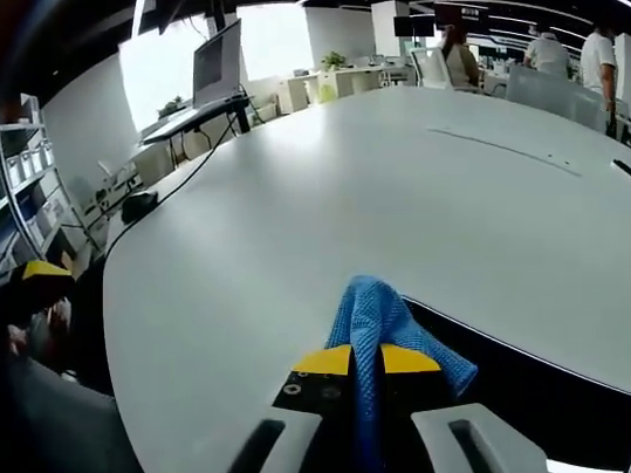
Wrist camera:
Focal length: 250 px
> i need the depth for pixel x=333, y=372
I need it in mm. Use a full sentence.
From where the picture was taken, pixel x=333, y=372 is about 82 mm away.
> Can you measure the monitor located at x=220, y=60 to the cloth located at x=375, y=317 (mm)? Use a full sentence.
In the real scene, the monitor located at x=220, y=60 and the cloth located at x=375, y=317 are separated by 848 mm, point to point.
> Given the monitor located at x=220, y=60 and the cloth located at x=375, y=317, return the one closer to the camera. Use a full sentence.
Of the monitor located at x=220, y=60 and the cloth located at x=375, y=317, nearest the camera position is the cloth.
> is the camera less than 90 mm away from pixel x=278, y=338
no
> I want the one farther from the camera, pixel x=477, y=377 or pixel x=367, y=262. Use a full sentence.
Of pixel x=477, y=377 and pixel x=367, y=262, the more distant from the viewpoint is pixel x=367, y=262.
